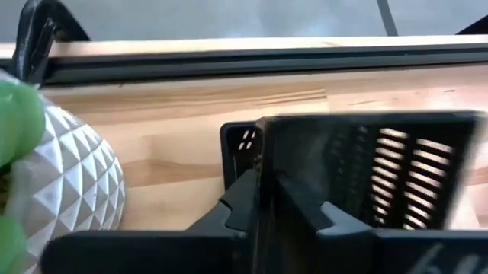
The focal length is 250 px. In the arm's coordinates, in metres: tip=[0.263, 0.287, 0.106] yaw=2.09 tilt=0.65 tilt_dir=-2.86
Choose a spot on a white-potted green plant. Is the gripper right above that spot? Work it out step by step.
White-potted green plant: pixel (53, 191)
Going straight down, the gripper lands at: (234, 195)
Gap right in the picture: about -0.089 m
Gap up in the picture: about -0.005 m
Picture right, in the arm's axes = (cos(yaw), sin(yaw)) = (cos(2.09), sin(2.09)) = (-0.496, 0.868)
Picture up, in the arm's axes = (-sin(yaw), cos(yaw)) = (-0.868, -0.496)
Move = gap right * picture right + gap up * picture up = -0.089 * (-0.496, 0.868) + (-0.005) * (-0.868, -0.496) = (0.048, -0.075) m
Goal = tip + move = (0.263, 0.287) + (0.048, -0.075) = (0.311, 0.212) m
Length of the move = sqrt(0.048^2 + (-0.075)^2) = 0.089 m
Lined up (within 0.02 m)? 0.089 >= 0.02, so no
